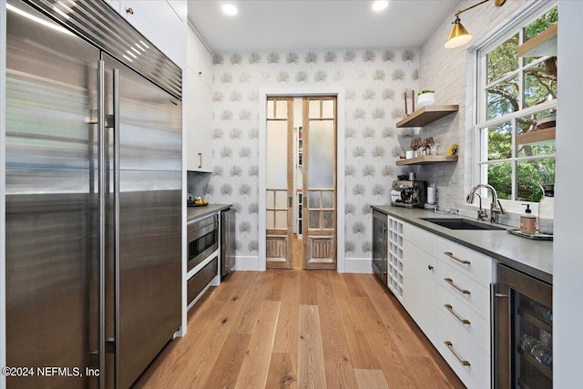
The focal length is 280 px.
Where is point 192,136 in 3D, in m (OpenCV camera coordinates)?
(-1.06, -0.63, 3.01)

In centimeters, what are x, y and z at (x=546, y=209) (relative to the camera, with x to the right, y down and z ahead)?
(139, 8, 154)

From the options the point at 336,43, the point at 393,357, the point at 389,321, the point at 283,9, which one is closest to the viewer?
the point at 393,357

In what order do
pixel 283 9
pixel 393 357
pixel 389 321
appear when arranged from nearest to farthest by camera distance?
pixel 393 357 → pixel 389 321 → pixel 283 9

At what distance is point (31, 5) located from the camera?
0.89 m

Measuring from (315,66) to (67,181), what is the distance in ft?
10.8

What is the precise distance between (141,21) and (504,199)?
2795mm

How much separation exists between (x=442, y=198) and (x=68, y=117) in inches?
125

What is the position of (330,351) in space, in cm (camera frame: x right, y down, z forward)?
(27, 108, 193)

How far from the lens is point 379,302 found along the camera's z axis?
8.93 feet

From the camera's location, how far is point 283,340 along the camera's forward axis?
2068 millimetres

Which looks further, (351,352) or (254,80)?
(254,80)

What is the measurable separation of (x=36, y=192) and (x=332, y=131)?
327 cm

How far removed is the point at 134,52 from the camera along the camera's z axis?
1.44 metres

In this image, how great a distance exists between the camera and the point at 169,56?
6.11 ft

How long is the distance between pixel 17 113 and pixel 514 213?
2.71m

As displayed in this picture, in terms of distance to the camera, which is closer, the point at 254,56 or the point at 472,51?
the point at 472,51

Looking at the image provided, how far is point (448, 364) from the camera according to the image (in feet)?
5.67

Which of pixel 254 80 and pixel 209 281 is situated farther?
pixel 254 80

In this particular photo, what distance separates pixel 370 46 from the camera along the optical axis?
3.56 meters

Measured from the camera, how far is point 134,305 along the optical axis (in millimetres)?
1448

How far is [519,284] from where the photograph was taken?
112 cm

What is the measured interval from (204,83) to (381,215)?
260 cm
